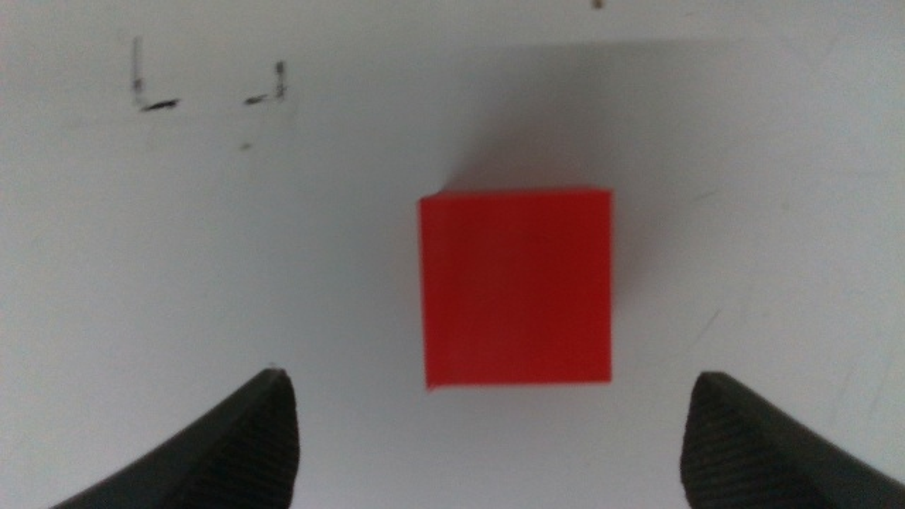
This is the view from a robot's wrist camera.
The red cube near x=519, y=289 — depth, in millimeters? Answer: 167 millimetres.
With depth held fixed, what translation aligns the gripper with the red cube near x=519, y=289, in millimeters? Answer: 12 millimetres right, 6 millimetres up.
